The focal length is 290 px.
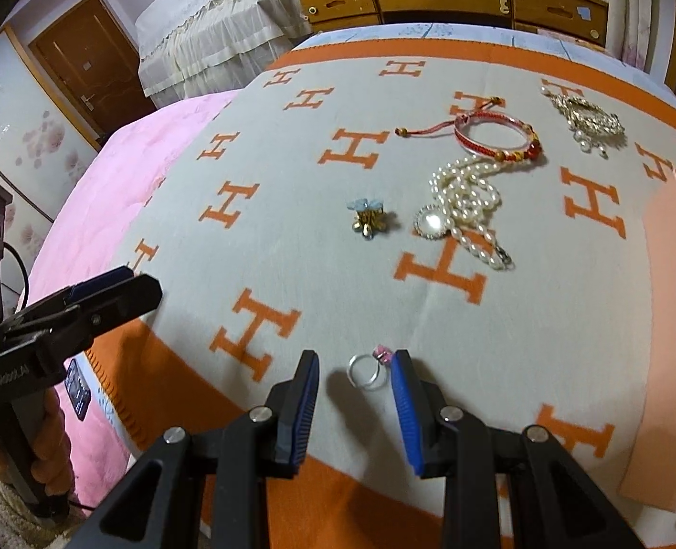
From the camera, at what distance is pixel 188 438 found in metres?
0.067

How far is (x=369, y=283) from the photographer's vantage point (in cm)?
14.8

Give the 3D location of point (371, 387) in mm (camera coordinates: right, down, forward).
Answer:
(15, 51, 124)

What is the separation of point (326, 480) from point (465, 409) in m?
0.070

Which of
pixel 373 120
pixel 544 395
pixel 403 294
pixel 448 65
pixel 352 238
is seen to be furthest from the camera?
pixel 448 65

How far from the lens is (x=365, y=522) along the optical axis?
0.094m

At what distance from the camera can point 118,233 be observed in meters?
0.573

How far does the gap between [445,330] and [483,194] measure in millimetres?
84

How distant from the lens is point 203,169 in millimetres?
267

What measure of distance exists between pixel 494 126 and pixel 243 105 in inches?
11.86

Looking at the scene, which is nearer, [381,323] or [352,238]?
[381,323]

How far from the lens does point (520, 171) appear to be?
0.150 meters

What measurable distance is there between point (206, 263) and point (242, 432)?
15.3 centimetres

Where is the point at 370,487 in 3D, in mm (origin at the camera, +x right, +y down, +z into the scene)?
(13, 93, 102)

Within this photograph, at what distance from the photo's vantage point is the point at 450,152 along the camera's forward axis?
0.173m

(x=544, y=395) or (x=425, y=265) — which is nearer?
(x=544, y=395)

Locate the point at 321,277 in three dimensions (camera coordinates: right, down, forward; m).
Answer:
(-0.009, 0.002, 0.159)

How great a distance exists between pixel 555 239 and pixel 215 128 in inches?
14.58

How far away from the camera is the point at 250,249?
7.38 inches

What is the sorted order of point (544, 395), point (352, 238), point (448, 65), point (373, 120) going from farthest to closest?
point (448, 65) → point (373, 120) → point (352, 238) → point (544, 395)

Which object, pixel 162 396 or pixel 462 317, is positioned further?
pixel 162 396

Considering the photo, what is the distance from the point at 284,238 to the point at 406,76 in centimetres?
21.4

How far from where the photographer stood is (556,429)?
86mm
